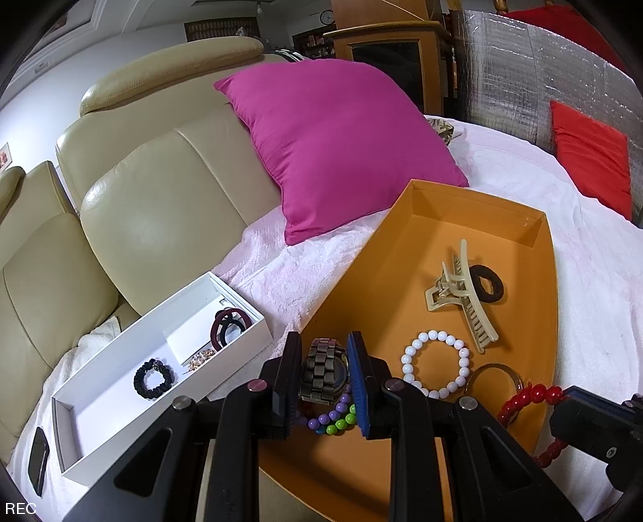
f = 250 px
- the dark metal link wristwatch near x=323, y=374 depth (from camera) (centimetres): 11
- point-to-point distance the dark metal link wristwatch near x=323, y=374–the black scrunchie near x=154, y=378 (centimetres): 25
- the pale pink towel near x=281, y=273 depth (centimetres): 33
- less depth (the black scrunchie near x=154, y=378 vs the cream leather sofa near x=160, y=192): black scrunchie
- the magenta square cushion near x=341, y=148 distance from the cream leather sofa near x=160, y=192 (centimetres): 29
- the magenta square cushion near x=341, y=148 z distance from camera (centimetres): 31
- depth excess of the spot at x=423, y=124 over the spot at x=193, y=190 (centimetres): 5
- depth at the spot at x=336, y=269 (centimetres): 31
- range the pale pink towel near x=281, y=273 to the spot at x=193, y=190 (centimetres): 20
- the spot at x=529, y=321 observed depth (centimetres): 19
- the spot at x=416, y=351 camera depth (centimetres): 21
